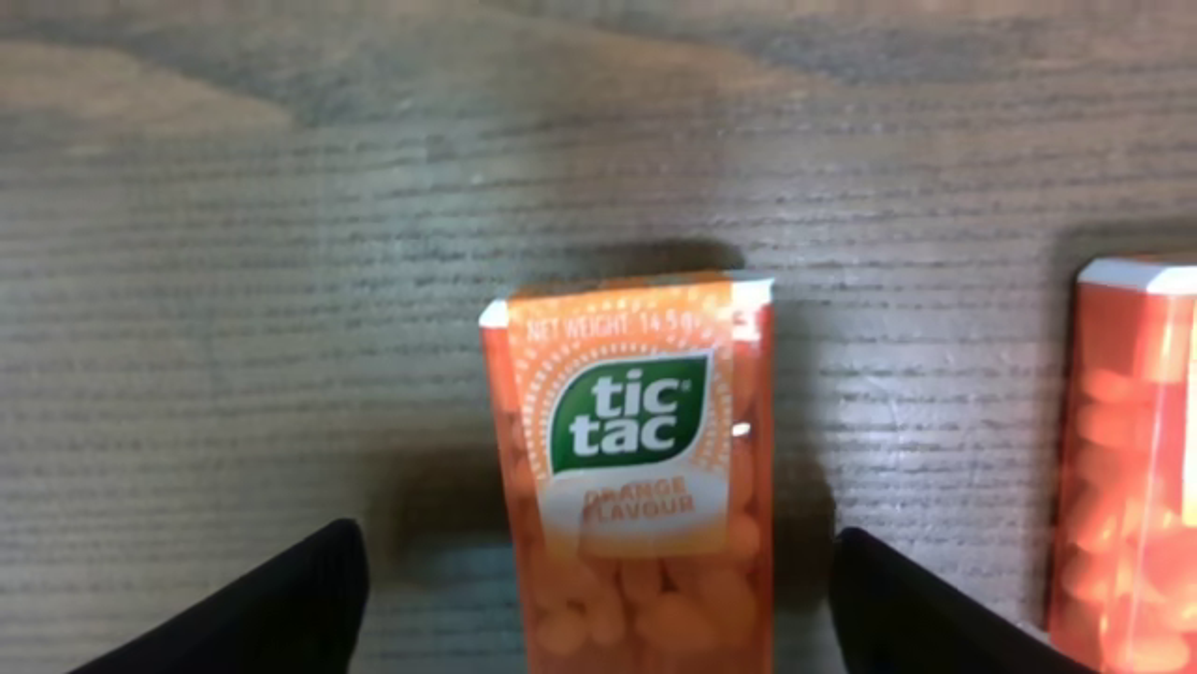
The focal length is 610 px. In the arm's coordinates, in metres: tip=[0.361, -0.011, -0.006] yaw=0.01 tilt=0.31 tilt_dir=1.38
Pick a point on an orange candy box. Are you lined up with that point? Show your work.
Orange candy box: at (638, 468)
Spot straight below the gripper: (586, 563)
Gap right in the image: about 0.007 m
Gap up in the image: about 0.021 m
Image right, in the arm's axes = (cos(yaw), sin(yaw)) = (cos(0.01), sin(0.01)) = (1.000, 0.010)
Image up, in the arm's axes = (-sin(yaw), cos(yaw)) = (-0.010, 1.000)
Move = gap right * image right + gap up * image up = 0.007 * (1.000, 0.010) + 0.021 * (-0.010, 1.000) = (0.007, 0.021) m
Goal = tip + move = (0.361, -0.011) + (0.007, 0.021) = (0.368, 0.010) m
Length of the move = sqrt(0.007^2 + 0.021^2) = 0.022 m
Lined up (within 0.02 m)? 0.022 >= 0.02, so no
